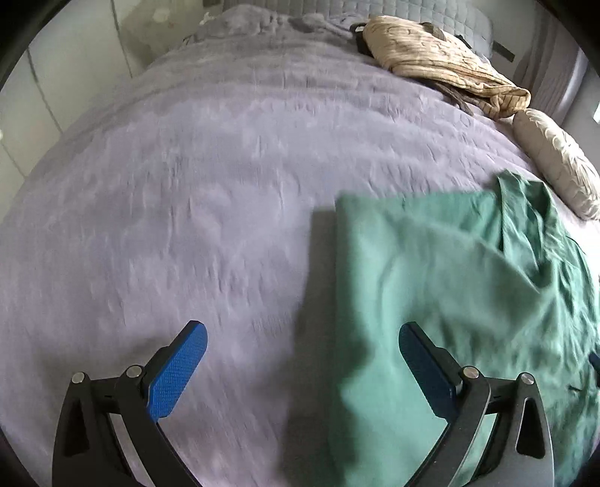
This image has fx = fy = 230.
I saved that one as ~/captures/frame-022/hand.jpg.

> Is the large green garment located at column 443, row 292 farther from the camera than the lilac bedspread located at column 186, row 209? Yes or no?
no
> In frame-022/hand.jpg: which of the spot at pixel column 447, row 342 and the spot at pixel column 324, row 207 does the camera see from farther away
spot at pixel column 324, row 207
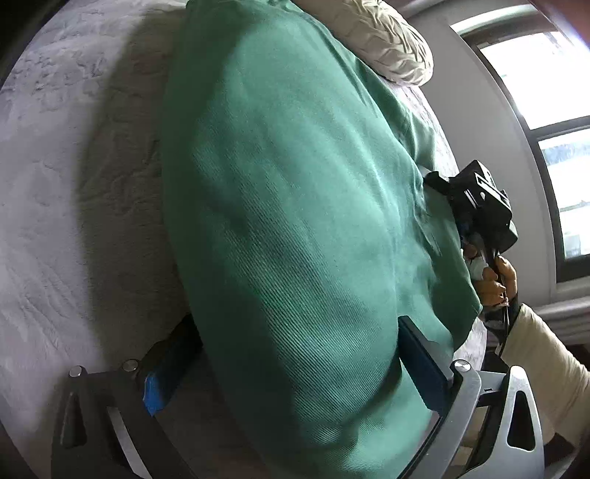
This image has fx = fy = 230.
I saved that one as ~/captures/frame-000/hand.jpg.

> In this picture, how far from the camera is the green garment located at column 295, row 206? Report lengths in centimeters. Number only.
6.8
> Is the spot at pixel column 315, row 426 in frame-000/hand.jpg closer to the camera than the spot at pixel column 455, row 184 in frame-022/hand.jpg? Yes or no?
yes
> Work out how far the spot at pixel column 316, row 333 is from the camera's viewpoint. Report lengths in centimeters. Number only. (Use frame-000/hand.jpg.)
6.6
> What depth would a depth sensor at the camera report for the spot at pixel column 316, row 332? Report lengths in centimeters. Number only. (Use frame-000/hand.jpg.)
6.6
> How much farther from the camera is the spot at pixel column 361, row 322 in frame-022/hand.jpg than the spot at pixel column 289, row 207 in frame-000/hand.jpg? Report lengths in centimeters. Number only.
5.7
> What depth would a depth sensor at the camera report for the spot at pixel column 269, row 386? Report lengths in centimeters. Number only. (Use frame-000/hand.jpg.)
6.2
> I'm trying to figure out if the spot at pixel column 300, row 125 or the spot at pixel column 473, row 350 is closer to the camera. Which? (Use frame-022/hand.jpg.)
spot at pixel column 473, row 350
